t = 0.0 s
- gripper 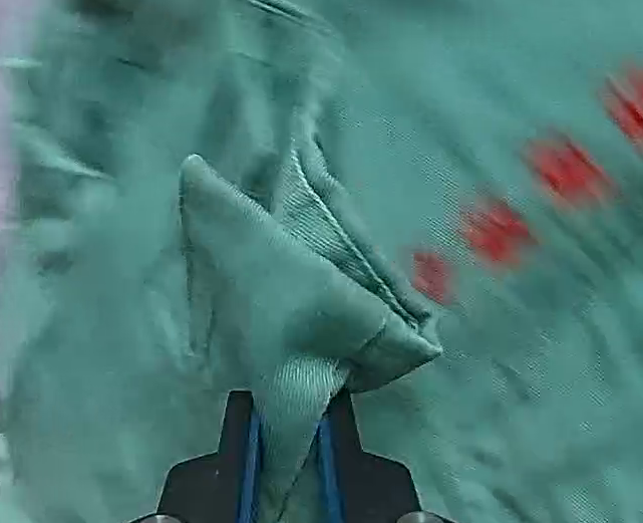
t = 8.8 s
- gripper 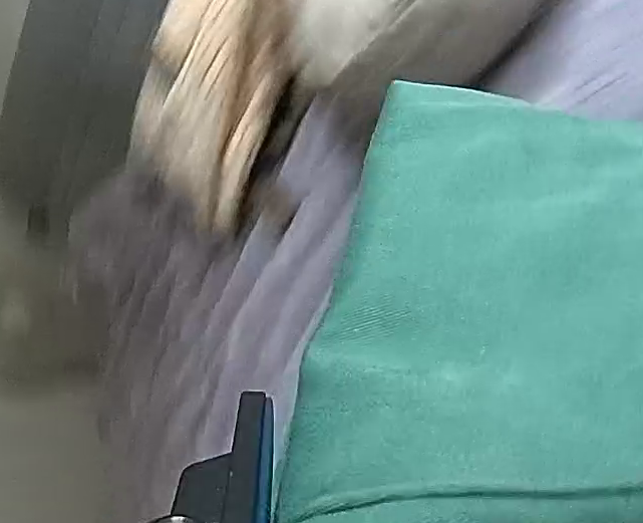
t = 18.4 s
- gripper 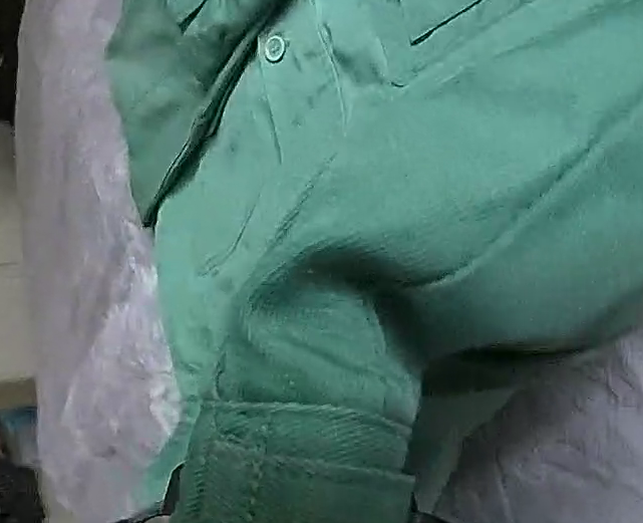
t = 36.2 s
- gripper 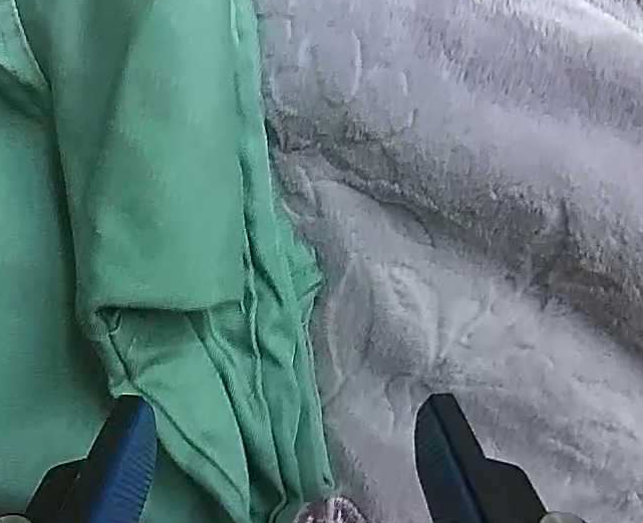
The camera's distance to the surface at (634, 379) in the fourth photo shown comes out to 0.16 m.
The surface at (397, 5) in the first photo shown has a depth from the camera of 0.10 m.
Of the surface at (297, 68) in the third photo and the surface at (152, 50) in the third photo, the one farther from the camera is the surface at (152, 50) in the third photo.
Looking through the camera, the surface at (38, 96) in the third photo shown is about 0.93 m away.
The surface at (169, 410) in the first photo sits 0.15 m from the camera.
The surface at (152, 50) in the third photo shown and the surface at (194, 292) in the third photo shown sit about 0.22 m from each other.
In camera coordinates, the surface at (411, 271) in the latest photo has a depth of 0.19 m.
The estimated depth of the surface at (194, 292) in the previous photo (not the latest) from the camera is 0.44 m.
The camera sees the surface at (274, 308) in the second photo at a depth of 0.60 m.
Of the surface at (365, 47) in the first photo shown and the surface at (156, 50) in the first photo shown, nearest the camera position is the surface at (365, 47) in the first photo shown.
